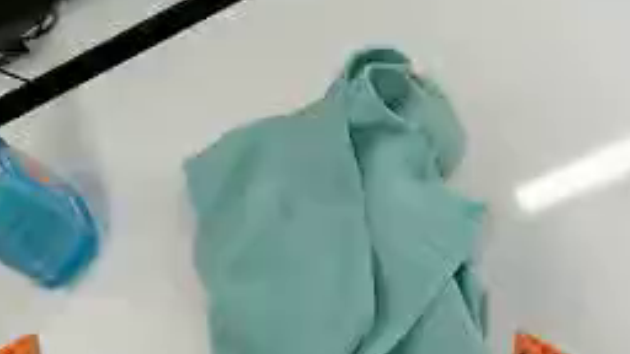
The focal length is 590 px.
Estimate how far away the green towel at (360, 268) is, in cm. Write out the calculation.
Real size ≈ 14.3 cm
Opposite edges: (204, 284), (469, 258)
Size in the image = √((469 − 204)² + (284 − 258)²) = 266 px
Distance = focal length × real size ÷ size in the image = 590 × 14.3 ÷ 266 = 31.7 cm
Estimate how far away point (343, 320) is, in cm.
29.0
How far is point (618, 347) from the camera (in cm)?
29.1
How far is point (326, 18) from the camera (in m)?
0.440
